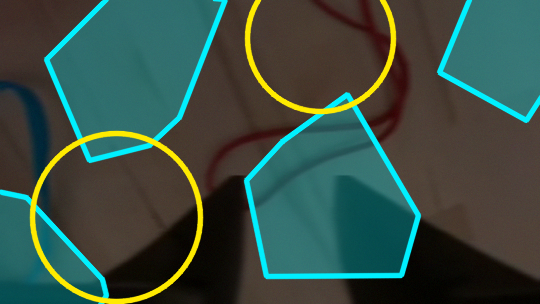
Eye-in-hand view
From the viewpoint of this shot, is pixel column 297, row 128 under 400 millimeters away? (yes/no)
yes
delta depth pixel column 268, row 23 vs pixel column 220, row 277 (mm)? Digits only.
79
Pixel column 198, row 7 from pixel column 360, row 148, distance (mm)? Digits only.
78
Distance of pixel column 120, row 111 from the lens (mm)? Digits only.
152
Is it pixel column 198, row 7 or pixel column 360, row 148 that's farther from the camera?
pixel column 360, row 148
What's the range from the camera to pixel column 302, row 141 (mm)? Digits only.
166
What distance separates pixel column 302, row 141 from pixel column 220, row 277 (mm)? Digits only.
98
